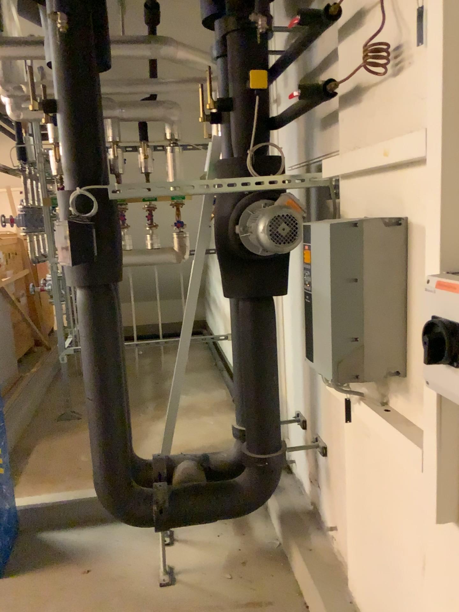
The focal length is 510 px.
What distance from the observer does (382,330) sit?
1303 mm

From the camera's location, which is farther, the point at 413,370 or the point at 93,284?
the point at 93,284

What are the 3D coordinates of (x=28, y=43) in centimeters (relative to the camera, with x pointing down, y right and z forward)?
(-143, -111, 283)

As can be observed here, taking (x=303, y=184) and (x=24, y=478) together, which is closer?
(x=303, y=184)

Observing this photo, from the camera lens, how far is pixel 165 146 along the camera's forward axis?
3557mm

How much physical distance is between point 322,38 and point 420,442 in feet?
4.74

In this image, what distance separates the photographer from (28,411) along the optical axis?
3.84 m

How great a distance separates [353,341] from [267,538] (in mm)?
1495

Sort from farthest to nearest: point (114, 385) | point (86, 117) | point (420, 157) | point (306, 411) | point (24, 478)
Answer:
point (24, 478)
point (306, 411)
point (114, 385)
point (86, 117)
point (420, 157)

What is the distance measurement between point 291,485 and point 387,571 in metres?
1.11

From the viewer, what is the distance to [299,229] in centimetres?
155

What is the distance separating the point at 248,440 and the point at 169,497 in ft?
1.41

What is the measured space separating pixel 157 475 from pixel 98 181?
129 cm

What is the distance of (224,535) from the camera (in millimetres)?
2424

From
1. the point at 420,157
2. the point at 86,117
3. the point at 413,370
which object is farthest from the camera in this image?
the point at 86,117

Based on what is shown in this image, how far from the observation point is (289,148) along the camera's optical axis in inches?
82.8

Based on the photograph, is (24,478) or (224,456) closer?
(224,456)

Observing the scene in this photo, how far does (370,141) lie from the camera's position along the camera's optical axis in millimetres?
1426

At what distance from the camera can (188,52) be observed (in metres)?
3.03

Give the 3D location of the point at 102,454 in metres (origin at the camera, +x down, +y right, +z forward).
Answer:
(0.62, -0.51, 2.04)

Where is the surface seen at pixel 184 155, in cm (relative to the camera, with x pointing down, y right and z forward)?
(-101, -31, 356)

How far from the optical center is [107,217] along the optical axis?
1806 millimetres

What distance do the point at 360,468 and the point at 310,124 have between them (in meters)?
1.30
